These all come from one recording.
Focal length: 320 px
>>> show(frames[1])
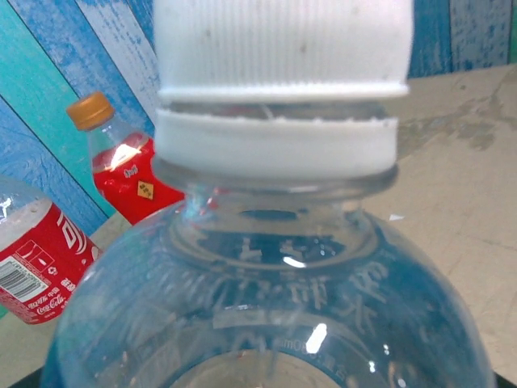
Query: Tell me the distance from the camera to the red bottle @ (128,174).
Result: 24.0 cm.
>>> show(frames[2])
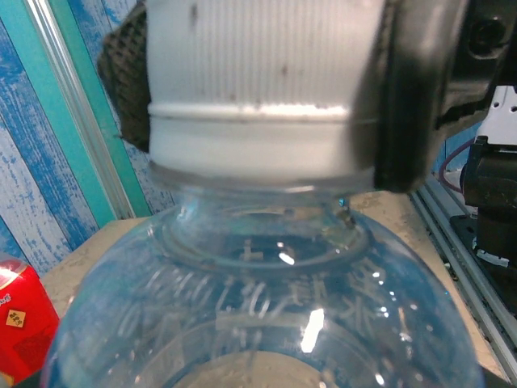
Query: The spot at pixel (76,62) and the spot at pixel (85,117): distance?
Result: 12.7 cm.
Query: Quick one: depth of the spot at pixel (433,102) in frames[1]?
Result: 46.7 cm.
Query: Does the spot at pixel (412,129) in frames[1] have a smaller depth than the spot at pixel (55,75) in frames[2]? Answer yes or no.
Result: Yes.
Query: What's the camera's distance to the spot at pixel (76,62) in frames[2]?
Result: 72.7 cm.
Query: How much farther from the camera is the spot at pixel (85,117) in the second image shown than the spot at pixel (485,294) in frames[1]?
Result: 53.2 cm.
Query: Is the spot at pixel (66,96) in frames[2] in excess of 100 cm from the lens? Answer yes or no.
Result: No.
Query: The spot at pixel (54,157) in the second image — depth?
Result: 69.9 cm.
